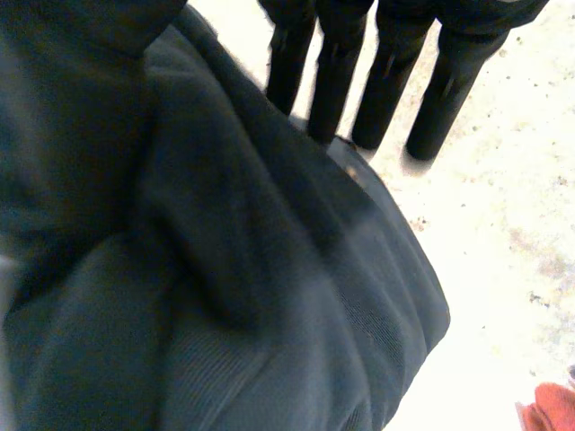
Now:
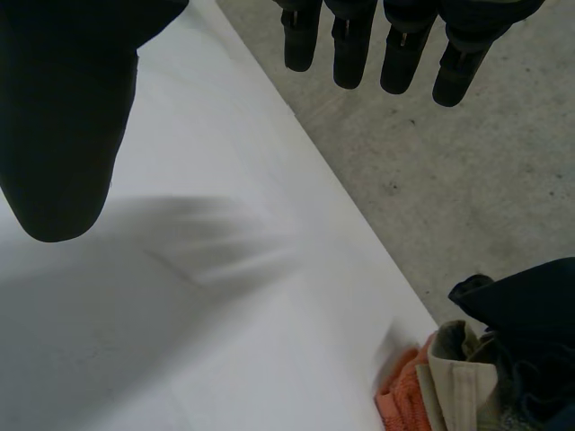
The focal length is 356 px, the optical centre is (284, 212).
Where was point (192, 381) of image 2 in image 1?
out of view
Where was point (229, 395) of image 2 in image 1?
out of view
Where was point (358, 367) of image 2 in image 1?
out of view
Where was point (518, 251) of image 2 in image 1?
[571, 267]
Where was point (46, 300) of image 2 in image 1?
out of view
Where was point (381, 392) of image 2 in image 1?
out of view
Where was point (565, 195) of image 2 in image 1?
out of view
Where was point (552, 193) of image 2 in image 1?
out of view
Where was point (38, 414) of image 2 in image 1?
out of view
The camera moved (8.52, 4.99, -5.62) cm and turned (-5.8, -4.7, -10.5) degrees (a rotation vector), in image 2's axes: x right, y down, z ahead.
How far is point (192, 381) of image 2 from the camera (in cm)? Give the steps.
Match in image 1: out of view, so can't triangulate
Estimated depth ≈ 17.0 cm
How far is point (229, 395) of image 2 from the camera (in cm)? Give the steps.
Match in image 1: out of view, so can't triangulate
Estimated depth ≈ 18.2 cm
